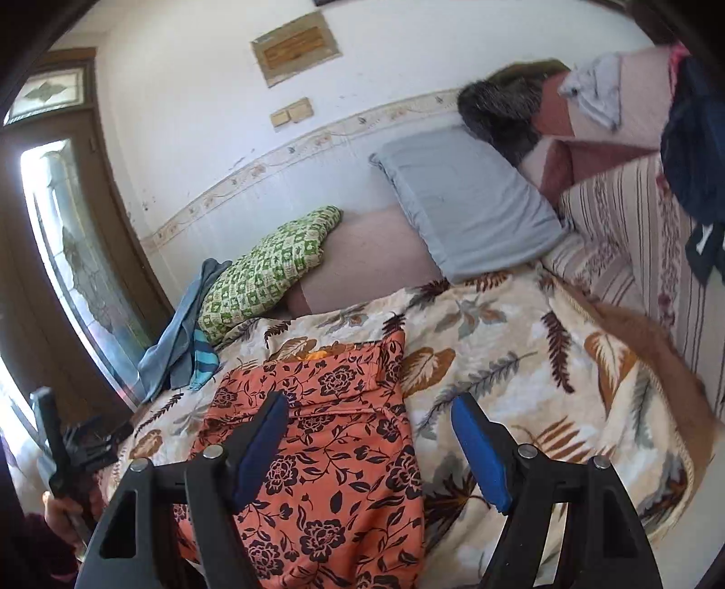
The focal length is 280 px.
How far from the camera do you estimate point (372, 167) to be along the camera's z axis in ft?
3.045

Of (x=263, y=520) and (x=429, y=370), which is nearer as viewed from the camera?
(x=263, y=520)

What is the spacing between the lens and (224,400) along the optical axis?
1.824 ft

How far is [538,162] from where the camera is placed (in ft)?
2.014

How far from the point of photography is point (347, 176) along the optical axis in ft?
3.138

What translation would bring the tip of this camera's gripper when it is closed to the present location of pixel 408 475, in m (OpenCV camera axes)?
(0.046, 0.147, 0.160)

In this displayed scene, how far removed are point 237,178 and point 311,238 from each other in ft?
1.901

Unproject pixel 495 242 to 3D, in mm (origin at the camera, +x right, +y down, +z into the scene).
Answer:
(302, -182, 591)

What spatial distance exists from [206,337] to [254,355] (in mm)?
229

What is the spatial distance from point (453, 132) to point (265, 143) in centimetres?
72.3

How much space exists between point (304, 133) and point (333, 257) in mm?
544

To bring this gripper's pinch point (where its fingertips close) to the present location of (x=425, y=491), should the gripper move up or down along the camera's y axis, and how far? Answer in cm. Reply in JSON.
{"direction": "down", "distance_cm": 17.3}

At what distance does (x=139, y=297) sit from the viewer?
42.74 inches

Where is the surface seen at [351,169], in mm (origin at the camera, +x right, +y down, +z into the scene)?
(-60, -561, 940)

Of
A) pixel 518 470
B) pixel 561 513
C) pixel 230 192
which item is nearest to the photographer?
pixel 518 470

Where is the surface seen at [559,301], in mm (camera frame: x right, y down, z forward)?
(404, -38, 486)

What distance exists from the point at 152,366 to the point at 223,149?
92.6 cm

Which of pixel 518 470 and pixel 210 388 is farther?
pixel 210 388

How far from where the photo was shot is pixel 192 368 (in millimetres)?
788

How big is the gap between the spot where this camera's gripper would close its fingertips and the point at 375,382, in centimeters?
35.3

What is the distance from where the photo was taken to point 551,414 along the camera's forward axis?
30.9cm

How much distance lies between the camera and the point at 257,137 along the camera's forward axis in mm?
895

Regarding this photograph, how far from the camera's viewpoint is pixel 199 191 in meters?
1.028

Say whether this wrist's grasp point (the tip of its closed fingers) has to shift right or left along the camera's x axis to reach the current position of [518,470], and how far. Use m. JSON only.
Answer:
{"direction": "right", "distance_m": 0.044}

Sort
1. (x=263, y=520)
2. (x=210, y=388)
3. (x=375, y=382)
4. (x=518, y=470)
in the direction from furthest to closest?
(x=210, y=388) → (x=375, y=382) → (x=263, y=520) → (x=518, y=470)

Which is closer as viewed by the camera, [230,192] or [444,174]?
[444,174]

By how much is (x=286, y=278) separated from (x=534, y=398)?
28.08 inches
